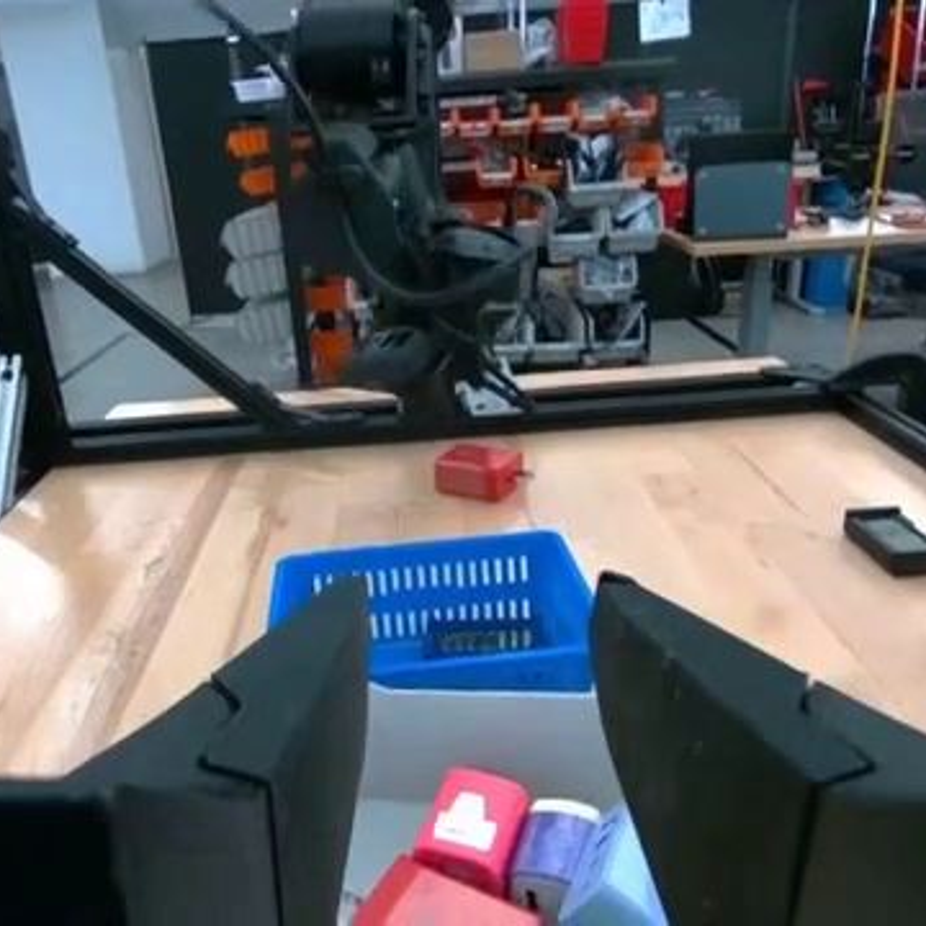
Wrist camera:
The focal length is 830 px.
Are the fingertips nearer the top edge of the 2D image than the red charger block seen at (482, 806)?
Yes.

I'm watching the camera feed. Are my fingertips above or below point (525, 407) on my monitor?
The fingertips appear below point (525, 407) in the picture.

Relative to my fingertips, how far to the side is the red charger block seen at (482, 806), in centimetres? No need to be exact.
My estimate is 2 cm right.

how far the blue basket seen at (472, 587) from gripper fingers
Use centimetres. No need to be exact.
My estimate: 34 cm.

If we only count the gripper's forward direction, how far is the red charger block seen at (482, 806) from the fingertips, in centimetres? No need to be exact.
Close to 14 cm.

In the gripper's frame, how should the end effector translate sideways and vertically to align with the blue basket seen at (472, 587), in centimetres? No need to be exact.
Shift 3 cm right and 16 cm down.

